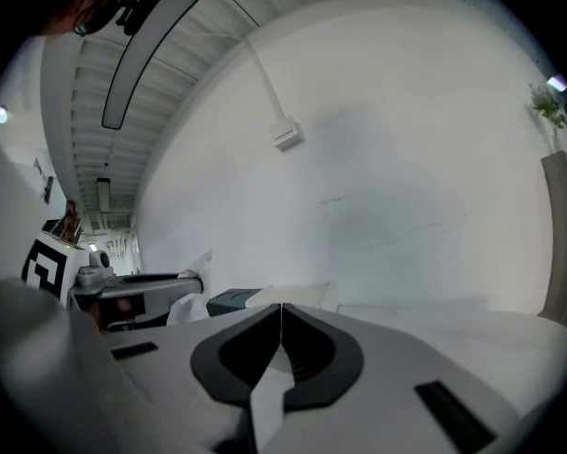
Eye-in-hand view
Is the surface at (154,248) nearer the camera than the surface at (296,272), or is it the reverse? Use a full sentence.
The nearer to the camera, of the surface at (154,248) and the surface at (296,272), is the surface at (296,272).

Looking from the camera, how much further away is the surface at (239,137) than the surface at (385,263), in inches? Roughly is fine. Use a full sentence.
The distance from the camera to the surface at (239,137) minus the distance to the surface at (385,263) comes out to 8 inches.

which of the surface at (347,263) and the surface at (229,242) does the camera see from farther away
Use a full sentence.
Measured from the camera, the farther of the surface at (347,263) and the surface at (229,242) is the surface at (229,242).

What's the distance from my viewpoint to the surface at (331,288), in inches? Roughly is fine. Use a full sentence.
The estimated depth of the surface at (331,288) from the camera is 14 inches.

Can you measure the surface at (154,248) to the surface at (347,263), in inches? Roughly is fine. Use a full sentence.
The actual distance between the surface at (154,248) and the surface at (347,263) is close to 66 inches.

